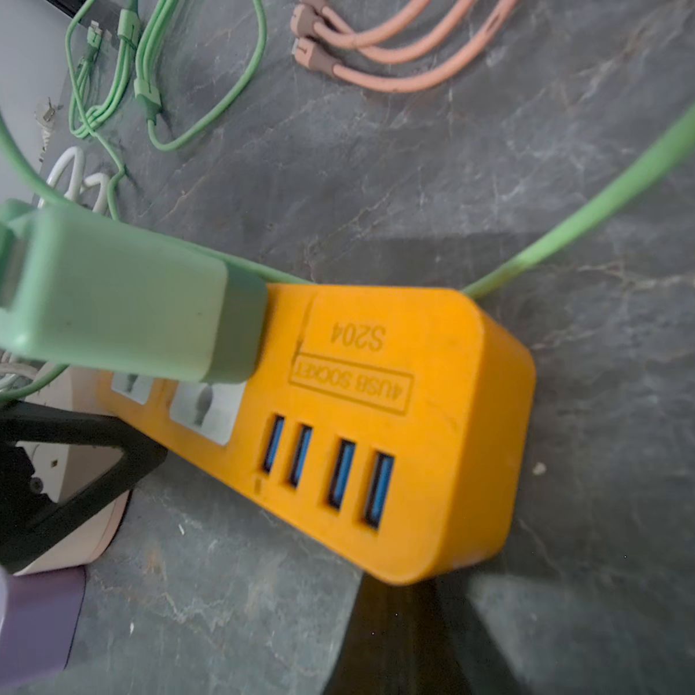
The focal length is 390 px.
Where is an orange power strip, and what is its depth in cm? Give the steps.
Position in the image: (369, 435)
Endpoints: (270, 511), (408, 288)
Apparent size = √((408 − 270)² + (511 − 288)²) = 262 px
Physical size ≈ 5.3 cm
Distance from the camera = focal length × physical size ÷ apparent size = 390 × 5.3 ÷ 262 = 7.9 cm
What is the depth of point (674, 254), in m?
0.078
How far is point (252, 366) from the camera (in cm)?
9.6
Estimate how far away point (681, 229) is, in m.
0.078
